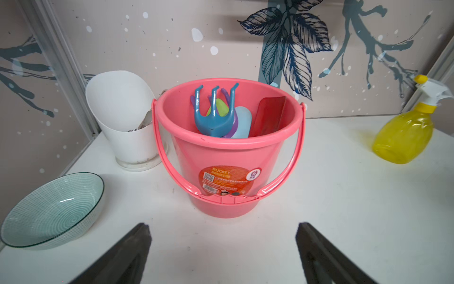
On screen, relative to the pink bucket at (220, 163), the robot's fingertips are lower.
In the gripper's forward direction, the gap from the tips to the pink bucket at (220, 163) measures 3.7 inches.
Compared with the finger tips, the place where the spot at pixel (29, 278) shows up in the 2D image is lower.
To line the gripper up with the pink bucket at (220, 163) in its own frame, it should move 0.2 inches left and 0.8 inches down.
